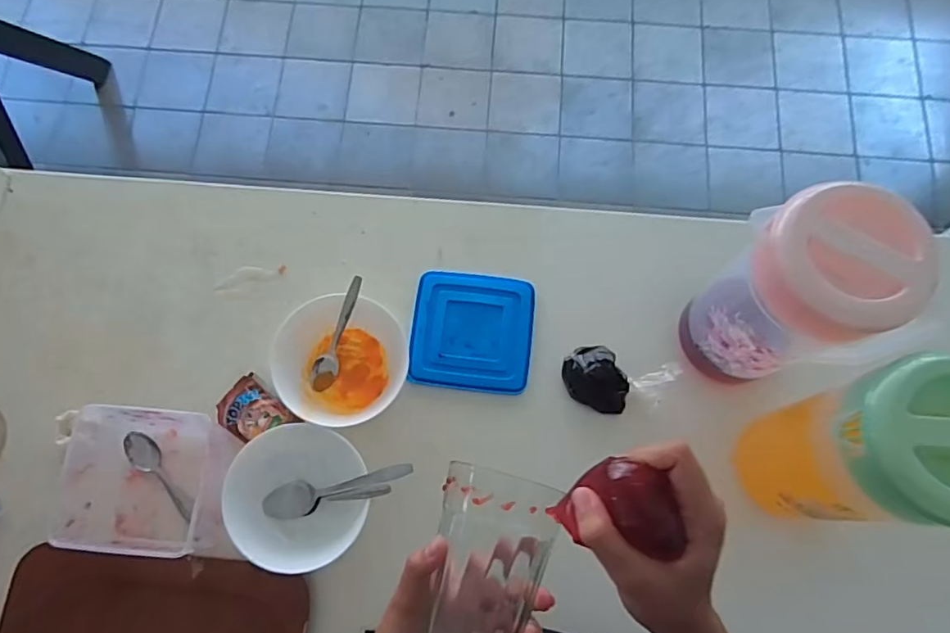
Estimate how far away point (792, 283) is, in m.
0.479
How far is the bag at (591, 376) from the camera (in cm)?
63.0
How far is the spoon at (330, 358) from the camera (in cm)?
63.7
